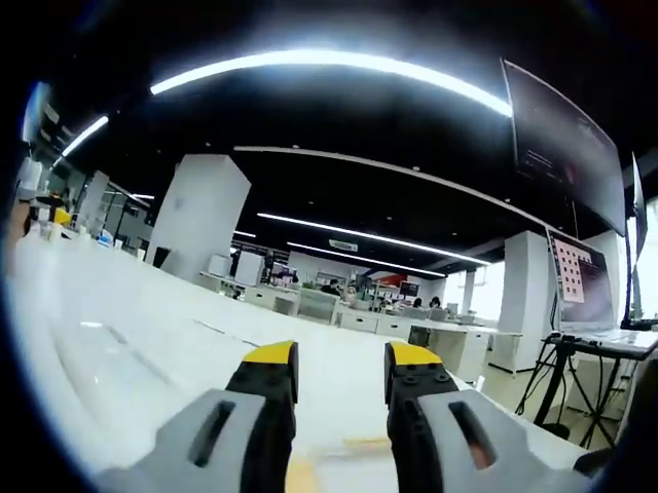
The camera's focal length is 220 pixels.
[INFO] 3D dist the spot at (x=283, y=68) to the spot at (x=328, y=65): 46 centimetres.
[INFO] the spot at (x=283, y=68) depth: 151 centimetres.
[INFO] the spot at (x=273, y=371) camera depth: 8 centimetres.
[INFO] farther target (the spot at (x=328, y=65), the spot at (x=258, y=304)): The spot at (x=258, y=304).
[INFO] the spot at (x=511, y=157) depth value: 185 centimetres.
